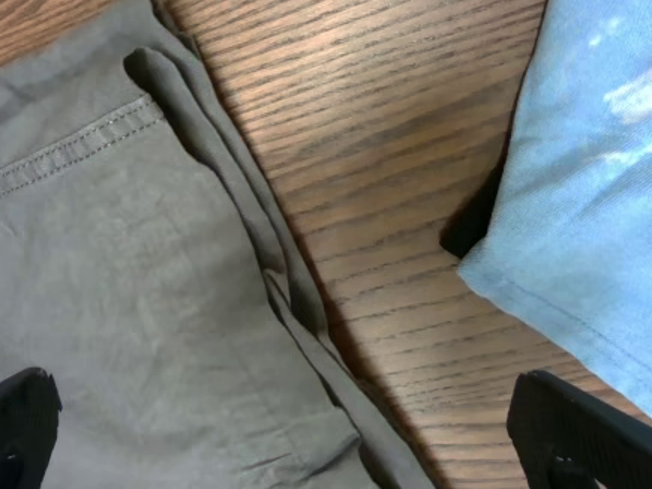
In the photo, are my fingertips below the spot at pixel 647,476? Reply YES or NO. NO.
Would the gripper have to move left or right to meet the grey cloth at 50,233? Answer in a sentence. The grey cloth at 50,233 lies to the gripper's left.
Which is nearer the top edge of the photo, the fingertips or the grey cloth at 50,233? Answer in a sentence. The grey cloth at 50,233 is closer to the top edge than the fingertips.
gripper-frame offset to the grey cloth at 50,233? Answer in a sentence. The gripper should go 10.5 centimeters to the left, 2.5 centimeters down and 12.1 centimeters forward.
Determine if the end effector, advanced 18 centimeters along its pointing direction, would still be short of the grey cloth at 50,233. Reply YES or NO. NO
